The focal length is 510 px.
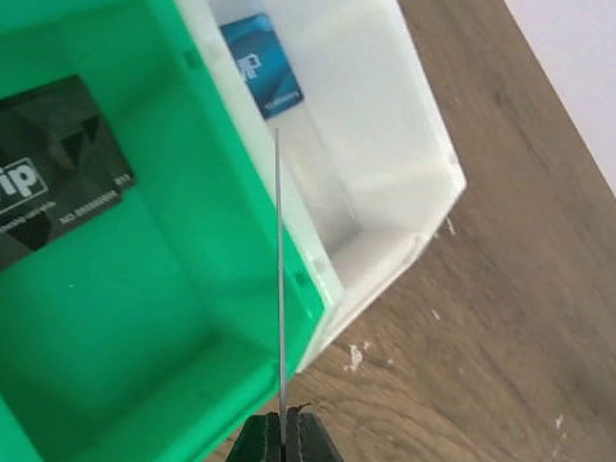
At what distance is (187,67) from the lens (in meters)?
0.177

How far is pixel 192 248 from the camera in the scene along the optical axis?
0.764ft

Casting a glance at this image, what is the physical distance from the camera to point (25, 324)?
0.201 metres

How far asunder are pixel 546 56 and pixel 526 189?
0.471ft

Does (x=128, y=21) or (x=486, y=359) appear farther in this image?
(x=486, y=359)

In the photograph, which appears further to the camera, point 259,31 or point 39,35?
point 259,31

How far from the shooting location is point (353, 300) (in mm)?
262

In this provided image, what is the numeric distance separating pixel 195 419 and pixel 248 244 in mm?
74

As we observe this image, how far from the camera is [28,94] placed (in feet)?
0.676

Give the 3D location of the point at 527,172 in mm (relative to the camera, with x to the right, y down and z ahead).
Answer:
(203, -53, 486)

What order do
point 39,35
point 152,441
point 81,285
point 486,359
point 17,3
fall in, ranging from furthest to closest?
point 486,359 > point 81,285 > point 152,441 > point 39,35 > point 17,3

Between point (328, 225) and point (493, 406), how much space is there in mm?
224

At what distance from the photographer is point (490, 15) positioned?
47.4 cm

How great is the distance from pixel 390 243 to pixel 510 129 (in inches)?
9.66

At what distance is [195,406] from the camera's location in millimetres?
209

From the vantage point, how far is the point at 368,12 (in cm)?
25.8

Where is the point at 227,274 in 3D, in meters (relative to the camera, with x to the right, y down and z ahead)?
(-0.036, 0.019, 0.224)

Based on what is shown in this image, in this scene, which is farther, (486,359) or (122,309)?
(486,359)

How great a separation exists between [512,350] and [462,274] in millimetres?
93

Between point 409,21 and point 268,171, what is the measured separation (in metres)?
0.262

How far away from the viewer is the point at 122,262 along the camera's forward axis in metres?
0.230

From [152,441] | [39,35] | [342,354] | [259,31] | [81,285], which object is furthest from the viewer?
[342,354]

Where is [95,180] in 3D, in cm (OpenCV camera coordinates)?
(-9.3, -2.2, 22.0)
